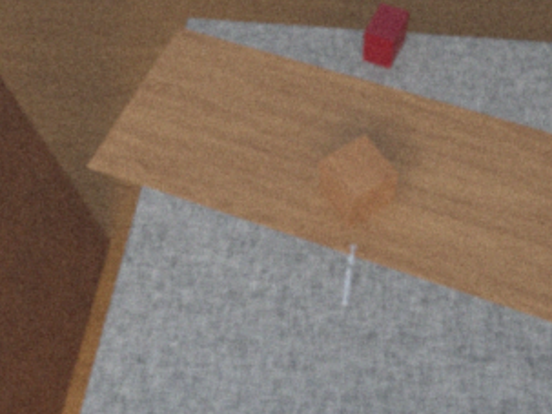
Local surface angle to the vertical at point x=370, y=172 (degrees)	90 deg
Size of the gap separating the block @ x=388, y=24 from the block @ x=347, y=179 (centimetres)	13.3 cm
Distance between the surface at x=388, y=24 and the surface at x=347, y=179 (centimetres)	20.9 cm
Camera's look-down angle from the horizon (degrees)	59 deg
